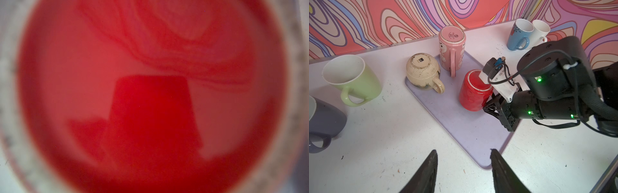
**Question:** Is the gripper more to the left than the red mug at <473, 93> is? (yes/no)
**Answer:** Yes.

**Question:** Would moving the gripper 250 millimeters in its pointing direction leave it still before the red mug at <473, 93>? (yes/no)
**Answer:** No.

